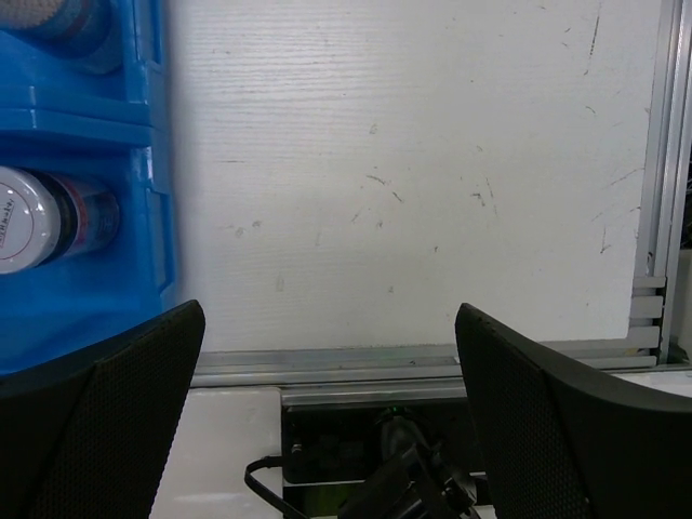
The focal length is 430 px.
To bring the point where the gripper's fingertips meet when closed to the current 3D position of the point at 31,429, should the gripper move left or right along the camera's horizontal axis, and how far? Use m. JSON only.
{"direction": "left", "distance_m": 0.046}

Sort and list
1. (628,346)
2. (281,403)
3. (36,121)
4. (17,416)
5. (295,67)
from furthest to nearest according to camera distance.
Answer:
(628,346)
(281,403)
(295,67)
(36,121)
(17,416)

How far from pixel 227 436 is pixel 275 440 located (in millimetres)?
40

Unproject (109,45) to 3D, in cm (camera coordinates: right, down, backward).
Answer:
(-15.4, -14.3, -27.3)

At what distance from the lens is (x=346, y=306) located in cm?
35.4

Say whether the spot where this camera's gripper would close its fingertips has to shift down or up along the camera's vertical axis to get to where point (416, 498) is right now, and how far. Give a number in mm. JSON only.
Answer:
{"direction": "down", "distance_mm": 118}

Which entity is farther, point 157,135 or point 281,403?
point 281,403

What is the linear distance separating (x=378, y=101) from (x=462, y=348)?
24.4cm

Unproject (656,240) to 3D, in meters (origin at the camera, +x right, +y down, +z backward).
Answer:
(0.287, -0.023, -0.386)

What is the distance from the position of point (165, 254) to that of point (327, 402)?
181 millimetres

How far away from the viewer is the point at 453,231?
35.0cm

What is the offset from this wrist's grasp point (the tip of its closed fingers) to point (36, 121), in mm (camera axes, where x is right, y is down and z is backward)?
(-149, -89, -61)

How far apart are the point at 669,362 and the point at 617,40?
30.0cm

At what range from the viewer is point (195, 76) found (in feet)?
1.035

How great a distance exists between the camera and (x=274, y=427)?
361mm

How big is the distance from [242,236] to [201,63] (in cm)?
13.3

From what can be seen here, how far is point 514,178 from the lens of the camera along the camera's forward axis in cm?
34.7

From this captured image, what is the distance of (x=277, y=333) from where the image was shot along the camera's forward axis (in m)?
0.354

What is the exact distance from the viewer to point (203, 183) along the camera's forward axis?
329 mm

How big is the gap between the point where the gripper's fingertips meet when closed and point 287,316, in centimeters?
20.8

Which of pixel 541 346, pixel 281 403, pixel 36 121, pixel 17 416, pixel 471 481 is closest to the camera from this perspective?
pixel 17 416

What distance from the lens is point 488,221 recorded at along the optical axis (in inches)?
13.83

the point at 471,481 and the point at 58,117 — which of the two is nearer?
the point at 58,117

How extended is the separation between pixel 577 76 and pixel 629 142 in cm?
7.1

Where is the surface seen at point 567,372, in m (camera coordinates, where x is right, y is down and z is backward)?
(0.045, 0.022, -0.086)

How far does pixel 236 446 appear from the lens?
36.1 centimetres
